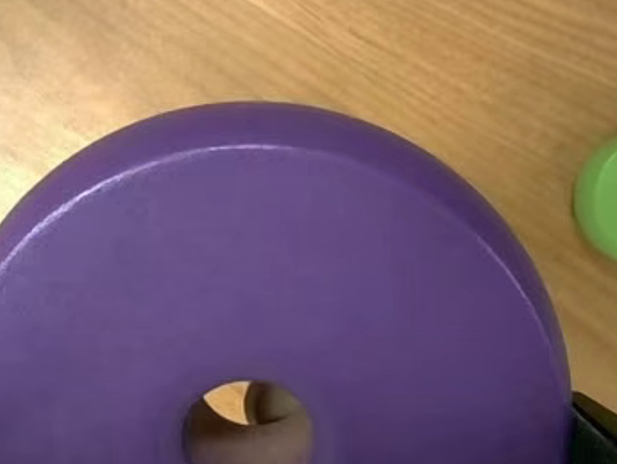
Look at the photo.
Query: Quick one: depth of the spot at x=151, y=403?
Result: The depth is 8 cm.
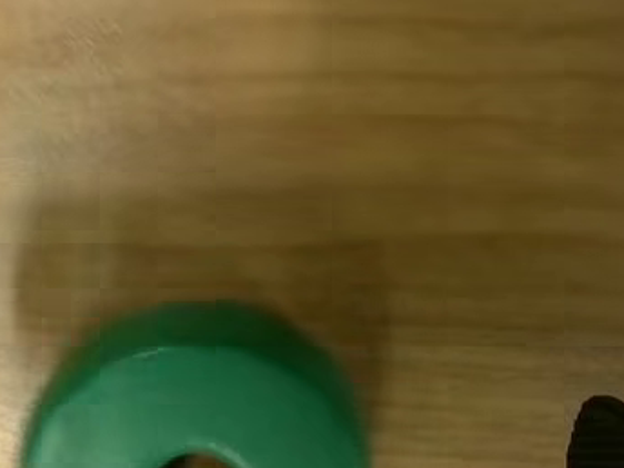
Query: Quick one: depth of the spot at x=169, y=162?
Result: The depth is 12 cm.
